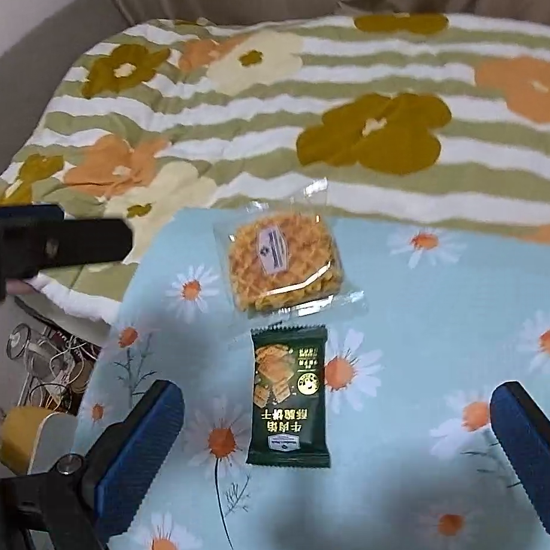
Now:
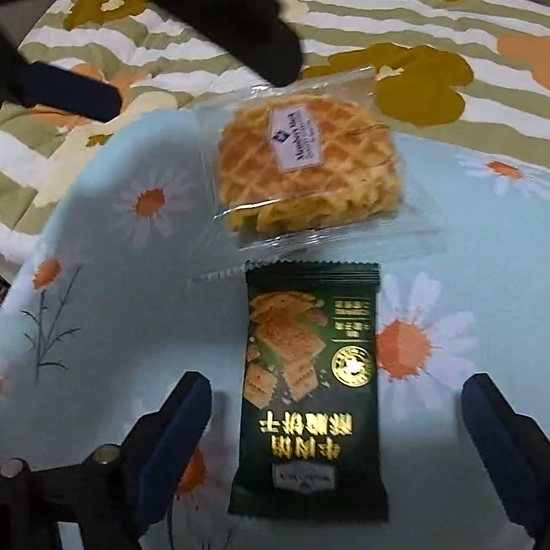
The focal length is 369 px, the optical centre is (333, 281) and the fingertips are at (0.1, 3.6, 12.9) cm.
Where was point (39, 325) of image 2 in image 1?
[129, 370]
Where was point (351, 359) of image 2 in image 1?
[307, 380]
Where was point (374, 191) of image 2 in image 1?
[319, 283]
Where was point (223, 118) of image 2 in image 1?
[230, 233]
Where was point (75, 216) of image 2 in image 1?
[142, 300]
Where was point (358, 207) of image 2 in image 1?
[311, 293]
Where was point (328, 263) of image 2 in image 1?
[296, 327]
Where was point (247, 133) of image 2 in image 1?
[245, 248]
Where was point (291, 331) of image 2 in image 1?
[276, 367]
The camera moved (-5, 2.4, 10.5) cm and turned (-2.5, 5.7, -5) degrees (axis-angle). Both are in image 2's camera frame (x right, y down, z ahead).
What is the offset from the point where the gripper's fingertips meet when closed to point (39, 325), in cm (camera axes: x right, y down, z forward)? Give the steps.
Same point in image 1: (129, 370)
Lens distortion: too large to triangulate
Depth by eye ≈ 13.8 cm
Right of the camera ≈ -14.5 cm
Down from the camera ≈ 2.2 cm
Offset = (right, down, depth) − fingertips = (-14.5, 2.2, 13.8) − (0.1, 3.6, 12.9) = (-14.6, -1.4, 0.9) cm
Between the fingers? no
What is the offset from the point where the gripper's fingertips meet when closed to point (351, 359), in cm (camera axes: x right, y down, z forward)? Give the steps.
Same point in image 1: (307, 380)
Lens distortion: small
Corrected for the turn = (307, 380) rotated by (2.5, -5.7, 5) degrees = (262, 360)
Disparity in x = 262 − 351 = -89 px
Pixels from centre = 262 − 333 = -71 px
Depth = (focal length × move right − pixels from centre × move ahead) ÷ disparity = (369 × (-5) − (-71) × 10.5) ÷ (-89) = (-1845 − (-745.5)) ÷ (-89) = -1099.5 ÷ (-89) = 12.4 cm
Right of the camera = (x − centre x) × depth ÷ focal length = (351 − 333) × 12.4 ÷ 369 = 0.6 cm
Down from the camera = (y − centre y) × depth ÷ focal length = (359 − 281) × 12.4 ÷ 369 = 2.6 cm
Offset = (right, down, depth) − fingertips = (0.6, 2.6, 12.4) − (0.1, 3.6, 12.9) = (0.5, -1.0, -0.5) cm
Between the fingers? maybe
